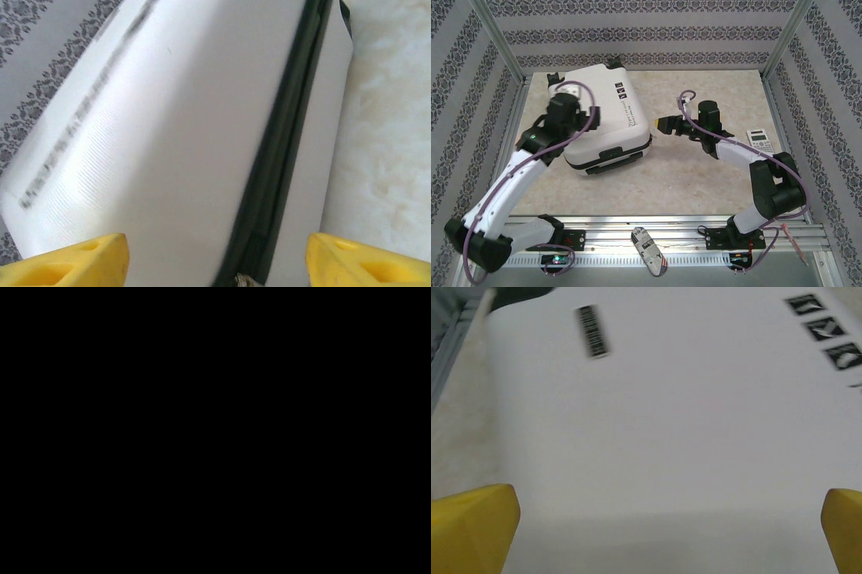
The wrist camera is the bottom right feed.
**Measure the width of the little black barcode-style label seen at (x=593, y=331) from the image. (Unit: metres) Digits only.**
0.014

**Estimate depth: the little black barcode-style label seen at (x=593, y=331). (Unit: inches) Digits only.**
9.3

